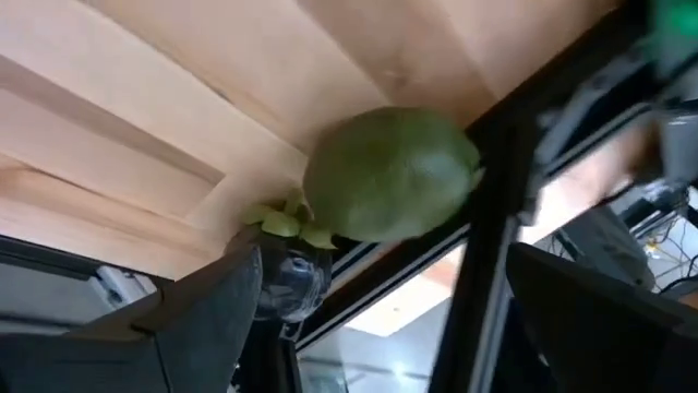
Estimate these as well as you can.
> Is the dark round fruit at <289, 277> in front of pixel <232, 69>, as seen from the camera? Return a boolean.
False
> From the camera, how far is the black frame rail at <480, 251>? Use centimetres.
The camera is 18.3 centimetres from the black frame rail at <480, 251>.
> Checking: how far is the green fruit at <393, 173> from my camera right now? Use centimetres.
I'd say 16.4 centimetres.
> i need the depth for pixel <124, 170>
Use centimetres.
Maybe 17.1 centimetres.
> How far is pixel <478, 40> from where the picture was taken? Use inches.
That's 6.7 inches.
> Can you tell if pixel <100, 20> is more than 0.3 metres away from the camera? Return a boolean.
False
